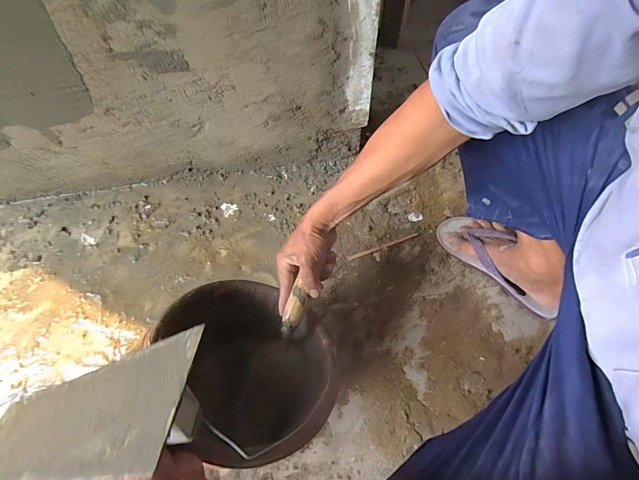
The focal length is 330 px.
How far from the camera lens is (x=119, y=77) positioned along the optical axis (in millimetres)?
505

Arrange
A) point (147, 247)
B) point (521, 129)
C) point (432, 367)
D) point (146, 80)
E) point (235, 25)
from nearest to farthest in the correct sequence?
1. point (521, 129)
2. point (235, 25)
3. point (146, 80)
4. point (432, 367)
5. point (147, 247)

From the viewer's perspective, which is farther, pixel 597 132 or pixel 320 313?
pixel 320 313

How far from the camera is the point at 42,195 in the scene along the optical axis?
2.400ft

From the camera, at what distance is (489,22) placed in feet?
0.932

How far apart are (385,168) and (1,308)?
771 mm

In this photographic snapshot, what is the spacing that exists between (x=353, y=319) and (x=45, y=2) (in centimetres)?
62.5

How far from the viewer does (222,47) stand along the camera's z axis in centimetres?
48.4

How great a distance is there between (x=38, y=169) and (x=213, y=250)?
1.223 ft

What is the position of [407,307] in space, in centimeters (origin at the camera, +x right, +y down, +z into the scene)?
(16.7, 12.9, 63.2)

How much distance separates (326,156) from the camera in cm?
74.5

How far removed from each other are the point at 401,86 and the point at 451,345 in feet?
2.076

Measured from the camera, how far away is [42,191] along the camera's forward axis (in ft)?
2.369

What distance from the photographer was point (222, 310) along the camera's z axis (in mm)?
550

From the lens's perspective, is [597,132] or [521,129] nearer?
[521,129]

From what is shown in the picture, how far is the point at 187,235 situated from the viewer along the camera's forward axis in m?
0.697

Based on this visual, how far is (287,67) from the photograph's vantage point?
0.531 m

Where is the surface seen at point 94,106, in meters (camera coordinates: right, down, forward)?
(-0.368, -0.217, 0.546)

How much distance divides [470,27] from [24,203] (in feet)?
2.964

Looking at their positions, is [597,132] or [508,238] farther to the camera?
[508,238]

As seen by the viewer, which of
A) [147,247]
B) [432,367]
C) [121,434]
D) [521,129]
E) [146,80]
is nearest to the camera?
[121,434]

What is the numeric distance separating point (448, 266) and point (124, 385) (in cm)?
56.8

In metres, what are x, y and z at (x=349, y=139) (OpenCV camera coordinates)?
(0.064, -0.215, 0.713)
